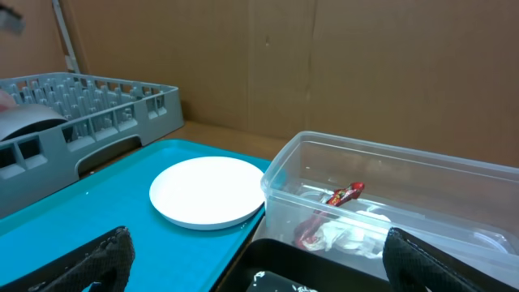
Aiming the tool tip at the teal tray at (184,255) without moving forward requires nine centimetres to the left and eighteen centimetres down.
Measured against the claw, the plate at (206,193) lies left.
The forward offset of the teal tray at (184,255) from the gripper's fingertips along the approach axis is sixteen centimetres.
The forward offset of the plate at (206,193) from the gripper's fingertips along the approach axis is twenty-eight centimetres.
